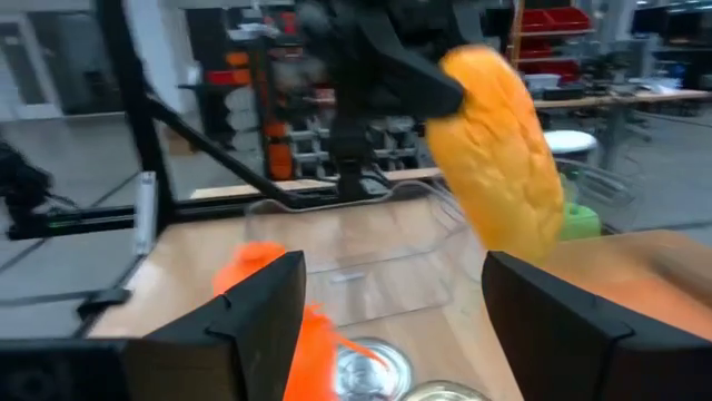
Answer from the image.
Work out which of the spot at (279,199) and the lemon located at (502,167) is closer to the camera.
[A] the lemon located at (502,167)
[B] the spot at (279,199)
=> [A] the lemon located at (502,167)
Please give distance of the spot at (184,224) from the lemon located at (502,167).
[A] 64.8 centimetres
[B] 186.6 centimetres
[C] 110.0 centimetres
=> [A] 64.8 centimetres
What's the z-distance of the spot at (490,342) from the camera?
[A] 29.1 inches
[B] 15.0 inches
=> [B] 15.0 inches
